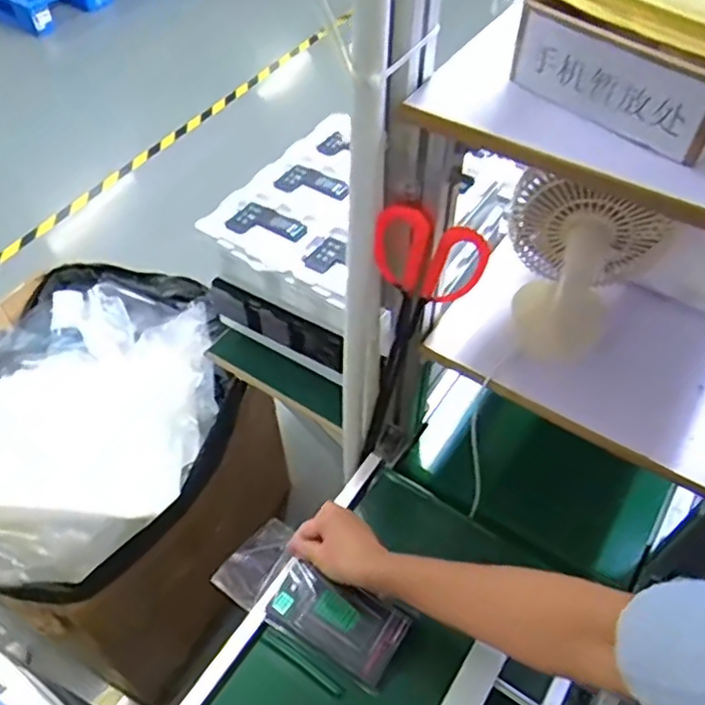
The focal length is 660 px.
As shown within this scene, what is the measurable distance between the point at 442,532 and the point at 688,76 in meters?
0.51

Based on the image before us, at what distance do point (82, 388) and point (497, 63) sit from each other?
87.9 cm

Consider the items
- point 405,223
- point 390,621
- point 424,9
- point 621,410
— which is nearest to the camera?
point 424,9

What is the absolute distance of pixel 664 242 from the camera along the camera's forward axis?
0.61 m

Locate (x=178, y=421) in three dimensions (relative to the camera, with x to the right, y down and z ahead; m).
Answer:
(-0.288, 0.114, 1.082)

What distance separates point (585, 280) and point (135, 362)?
75.9cm

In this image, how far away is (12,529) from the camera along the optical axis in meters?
0.95

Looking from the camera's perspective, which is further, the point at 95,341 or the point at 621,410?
the point at 95,341

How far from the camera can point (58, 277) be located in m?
1.25

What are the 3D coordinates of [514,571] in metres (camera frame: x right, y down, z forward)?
(0.132, 0.178, 0.541)

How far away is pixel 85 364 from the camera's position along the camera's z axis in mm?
1124

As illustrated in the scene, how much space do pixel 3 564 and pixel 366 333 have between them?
63.5cm

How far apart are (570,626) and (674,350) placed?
339mm

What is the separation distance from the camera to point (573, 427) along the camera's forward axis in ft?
2.09

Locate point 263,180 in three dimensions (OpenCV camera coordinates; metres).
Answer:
(-0.121, -0.234, 0.888)

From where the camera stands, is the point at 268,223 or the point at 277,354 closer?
the point at 268,223

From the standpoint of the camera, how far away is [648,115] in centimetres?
44.3

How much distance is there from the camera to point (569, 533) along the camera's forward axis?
31.71 inches

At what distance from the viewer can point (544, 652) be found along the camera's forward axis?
20.09 inches

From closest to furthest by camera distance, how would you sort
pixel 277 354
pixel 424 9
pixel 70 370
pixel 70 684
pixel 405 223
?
pixel 424 9, pixel 405 223, pixel 277 354, pixel 70 370, pixel 70 684

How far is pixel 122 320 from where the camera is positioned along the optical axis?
1186 millimetres

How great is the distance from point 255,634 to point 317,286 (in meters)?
0.38

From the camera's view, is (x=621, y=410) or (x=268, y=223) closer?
(x=621, y=410)
